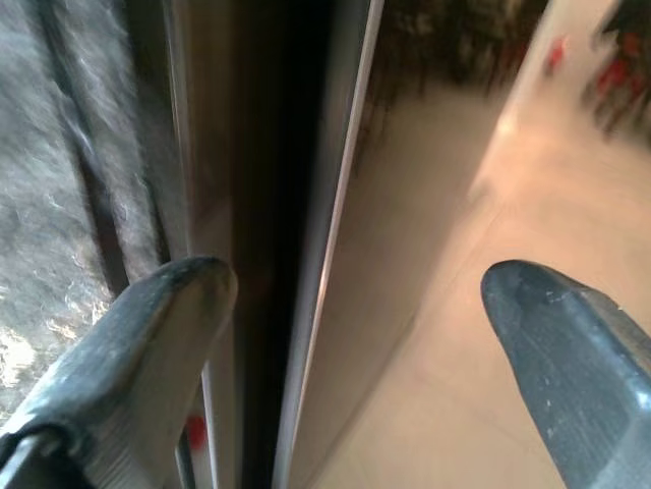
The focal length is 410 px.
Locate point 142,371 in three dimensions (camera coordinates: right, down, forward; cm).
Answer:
(-2.8, 2.0, 6.3)

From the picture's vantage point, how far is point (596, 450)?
6.4 centimetres

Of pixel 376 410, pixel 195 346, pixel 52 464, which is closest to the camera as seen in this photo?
pixel 52 464

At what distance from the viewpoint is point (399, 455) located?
0.828m

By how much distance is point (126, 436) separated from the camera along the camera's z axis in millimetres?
63

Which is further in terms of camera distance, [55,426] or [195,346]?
[195,346]

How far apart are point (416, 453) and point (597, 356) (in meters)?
0.881

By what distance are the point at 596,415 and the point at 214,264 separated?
0.258 feet

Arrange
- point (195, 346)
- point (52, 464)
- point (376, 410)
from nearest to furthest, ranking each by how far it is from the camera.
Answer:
point (52, 464), point (195, 346), point (376, 410)

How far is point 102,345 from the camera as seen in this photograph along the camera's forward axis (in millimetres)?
63

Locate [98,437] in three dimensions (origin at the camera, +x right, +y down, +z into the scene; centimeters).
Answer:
(-3.4, 3.0, 6.2)

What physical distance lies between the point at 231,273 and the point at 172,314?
35 mm

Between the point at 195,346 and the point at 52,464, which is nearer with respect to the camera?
the point at 52,464

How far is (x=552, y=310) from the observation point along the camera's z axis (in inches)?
2.95

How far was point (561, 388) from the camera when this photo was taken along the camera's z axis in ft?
0.237

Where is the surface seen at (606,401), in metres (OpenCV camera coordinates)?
(0.043, 0.025, 0.063)

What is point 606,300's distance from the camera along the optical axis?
0.072m

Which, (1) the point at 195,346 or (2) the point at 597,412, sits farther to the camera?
(1) the point at 195,346

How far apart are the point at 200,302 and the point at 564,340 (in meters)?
0.070

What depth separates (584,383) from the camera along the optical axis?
0.068 metres

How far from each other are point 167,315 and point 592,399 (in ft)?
0.234

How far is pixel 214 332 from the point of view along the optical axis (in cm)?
10.0

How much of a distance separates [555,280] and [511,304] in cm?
1.3
